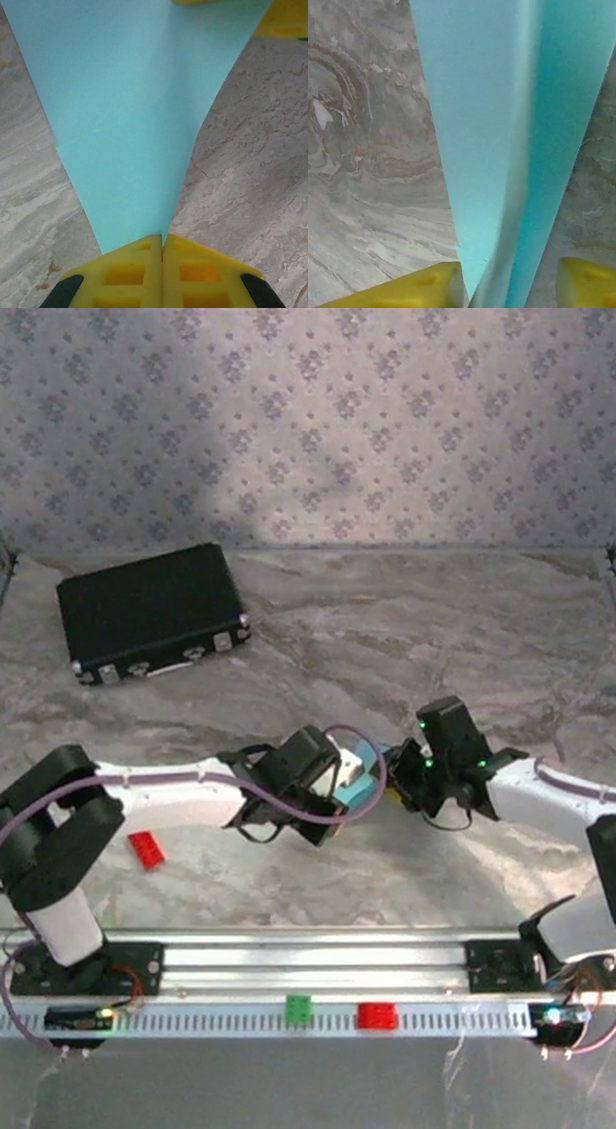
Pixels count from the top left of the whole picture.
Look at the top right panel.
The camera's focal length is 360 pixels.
Query: Give the depth of the folded paper near <524, 104> relative to the camera. Use a full sentence.
Result: The range from the camera to the folded paper near <524, 104> is 10.8 cm.
Query: Distance and direction, both horizontal and vertical, from the gripper's aim to the folded paper near <524, 104>? Use a full sentence.
Result: To point right at the folded paper near <524, 104>, I need to shift 0.4 cm right and 3.6 cm up.
